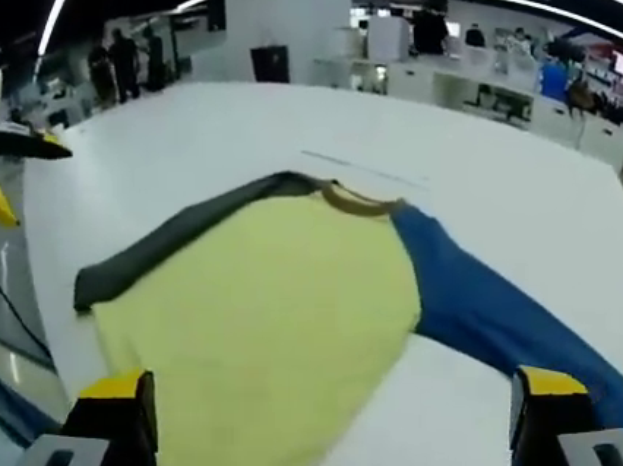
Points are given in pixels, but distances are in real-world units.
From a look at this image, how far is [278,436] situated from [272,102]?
3.390 feet

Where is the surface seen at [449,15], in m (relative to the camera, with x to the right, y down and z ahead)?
(2.581, -4.262, 4.454)

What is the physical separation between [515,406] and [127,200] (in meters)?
0.625

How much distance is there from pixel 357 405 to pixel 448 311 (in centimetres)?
13.3

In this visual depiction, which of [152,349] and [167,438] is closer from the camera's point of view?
[167,438]

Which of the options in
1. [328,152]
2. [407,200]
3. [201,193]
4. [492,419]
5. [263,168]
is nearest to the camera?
[492,419]

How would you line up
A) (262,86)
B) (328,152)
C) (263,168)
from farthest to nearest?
1. (262,86)
2. (328,152)
3. (263,168)

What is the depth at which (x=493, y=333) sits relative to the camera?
24.7 cm

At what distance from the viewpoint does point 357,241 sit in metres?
0.381

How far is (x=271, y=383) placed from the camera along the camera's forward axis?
235 millimetres

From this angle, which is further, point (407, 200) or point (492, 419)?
point (407, 200)

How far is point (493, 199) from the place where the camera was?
1.505 ft

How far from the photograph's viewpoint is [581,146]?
143.9cm

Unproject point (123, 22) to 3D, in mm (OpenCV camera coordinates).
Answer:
(-3245, -3544, 3594)

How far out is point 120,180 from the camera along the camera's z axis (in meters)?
0.600

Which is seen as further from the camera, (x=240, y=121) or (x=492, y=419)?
(x=240, y=121)

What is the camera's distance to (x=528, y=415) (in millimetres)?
63

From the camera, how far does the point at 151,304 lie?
31.1 centimetres

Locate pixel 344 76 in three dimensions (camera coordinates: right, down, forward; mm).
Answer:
(328, -1668, 2986)

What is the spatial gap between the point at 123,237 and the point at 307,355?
0.353 metres

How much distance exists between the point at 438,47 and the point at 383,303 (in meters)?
4.294

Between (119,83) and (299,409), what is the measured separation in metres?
5.539

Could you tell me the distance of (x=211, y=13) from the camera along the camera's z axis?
2.947m
